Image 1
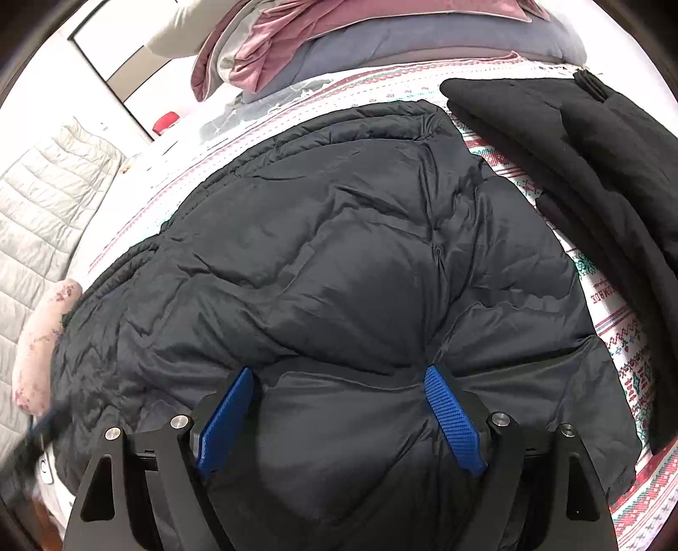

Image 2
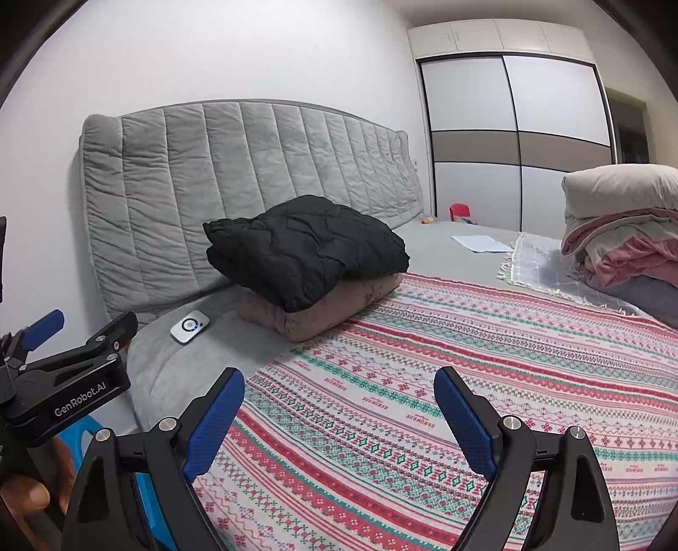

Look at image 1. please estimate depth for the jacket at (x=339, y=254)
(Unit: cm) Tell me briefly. Maybe 10.9 cm.
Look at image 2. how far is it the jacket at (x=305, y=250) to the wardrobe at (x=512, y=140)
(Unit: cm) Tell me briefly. About 218.3 cm apart.
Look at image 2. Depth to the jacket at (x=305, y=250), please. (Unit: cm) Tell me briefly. 43.2 cm or so.
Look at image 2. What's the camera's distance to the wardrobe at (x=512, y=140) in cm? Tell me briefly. Roughly 150.7 cm.
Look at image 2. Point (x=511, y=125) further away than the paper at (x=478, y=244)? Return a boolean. True
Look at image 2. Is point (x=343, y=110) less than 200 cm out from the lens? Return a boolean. True
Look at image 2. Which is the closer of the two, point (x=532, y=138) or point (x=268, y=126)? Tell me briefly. That's point (x=268, y=126).
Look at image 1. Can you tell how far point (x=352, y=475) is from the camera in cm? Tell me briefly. Looks like 8.5 cm.
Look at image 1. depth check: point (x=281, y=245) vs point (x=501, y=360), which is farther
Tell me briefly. Point (x=281, y=245) is the more distant one.
